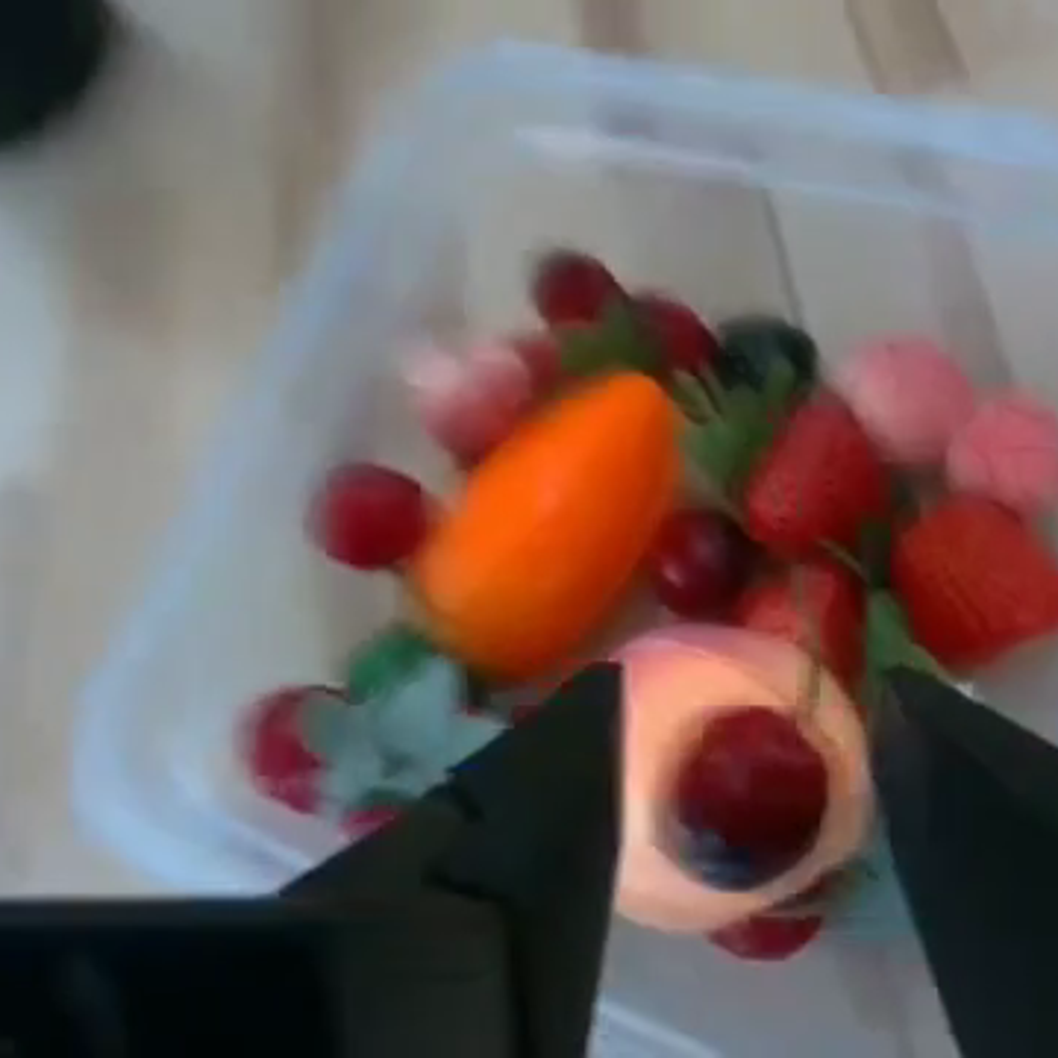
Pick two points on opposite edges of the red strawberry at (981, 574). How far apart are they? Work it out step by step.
True size ≈ 3.3 cm
Edges: (905, 612), (1042, 544)
Size in the image = √((1042 − 905)² + (612 − 544)²) = 153 px
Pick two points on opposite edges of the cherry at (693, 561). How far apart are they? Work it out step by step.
True size ≈ 2.2 cm
Edges: (653, 545), (746, 583)
Size in the image = √((746 − 653)² + (583 − 545)²) = 100 px
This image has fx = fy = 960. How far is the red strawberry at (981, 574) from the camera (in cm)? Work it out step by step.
Depth = focal length × true size / size in the image = 960 × 3.3 / 153 = 20.7 cm
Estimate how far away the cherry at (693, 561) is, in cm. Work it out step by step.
Depth = focal length × true size / size in the image = 960 × 2.2 / 100 = 21.1 cm
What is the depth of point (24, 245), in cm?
34.2
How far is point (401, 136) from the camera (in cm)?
32.4
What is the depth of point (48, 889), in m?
0.240
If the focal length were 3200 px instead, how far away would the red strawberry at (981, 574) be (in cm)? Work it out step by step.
Depth = focal length × true size / size in the image = 3200 × 3.3 / 153 = 69.0 cm
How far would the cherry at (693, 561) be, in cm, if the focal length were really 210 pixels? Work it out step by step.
Depth = focal length × true size / size in the image = 210 × 2.2 / 100 = 4.6 cm
